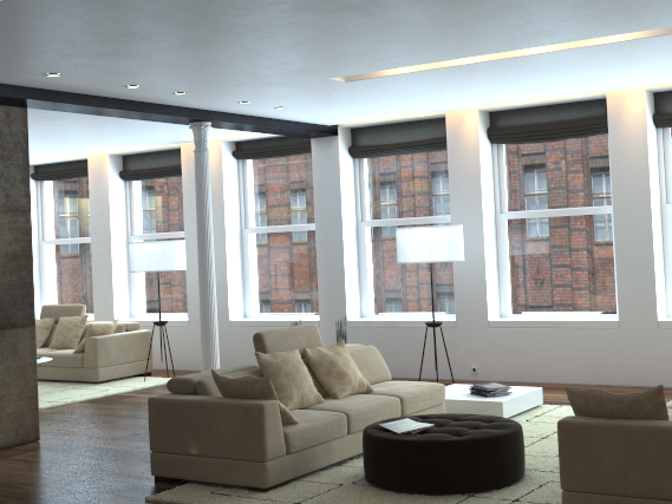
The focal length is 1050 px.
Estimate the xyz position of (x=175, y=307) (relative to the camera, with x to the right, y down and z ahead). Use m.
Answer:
(-2.22, 0.76, 14.44)

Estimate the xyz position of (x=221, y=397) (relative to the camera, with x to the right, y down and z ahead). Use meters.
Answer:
(-0.77, 0.98, 7.11)

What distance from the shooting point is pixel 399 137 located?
488 inches

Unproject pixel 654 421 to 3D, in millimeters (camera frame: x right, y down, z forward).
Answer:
(1648, 877, 5476)

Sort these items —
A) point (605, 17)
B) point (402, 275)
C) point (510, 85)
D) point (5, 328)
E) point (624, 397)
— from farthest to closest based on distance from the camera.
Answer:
1. point (402, 275)
2. point (510, 85)
3. point (5, 328)
4. point (605, 17)
5. point (624, 397)

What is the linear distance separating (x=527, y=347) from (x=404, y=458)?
16.6 feet

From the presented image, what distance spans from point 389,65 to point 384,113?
3.13 meters

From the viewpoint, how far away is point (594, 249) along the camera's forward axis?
36.8 ft

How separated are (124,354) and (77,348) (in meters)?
0.59

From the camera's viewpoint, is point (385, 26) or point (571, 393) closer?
point (571, 393)

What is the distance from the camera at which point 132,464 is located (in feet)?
26.0

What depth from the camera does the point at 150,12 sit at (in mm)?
6097

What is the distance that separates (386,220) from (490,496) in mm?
6495

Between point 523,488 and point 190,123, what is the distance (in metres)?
5.58

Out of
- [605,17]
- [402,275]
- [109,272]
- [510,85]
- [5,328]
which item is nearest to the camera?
[605,17]

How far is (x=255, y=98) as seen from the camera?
9.83m

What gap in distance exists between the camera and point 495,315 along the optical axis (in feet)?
38.4

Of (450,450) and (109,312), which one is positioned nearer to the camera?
(450,450)

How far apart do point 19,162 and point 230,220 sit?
190 inches

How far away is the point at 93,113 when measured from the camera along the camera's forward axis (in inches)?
378

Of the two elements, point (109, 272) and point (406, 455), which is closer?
point (406, 455)

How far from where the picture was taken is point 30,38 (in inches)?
262

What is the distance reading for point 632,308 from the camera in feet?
35.1
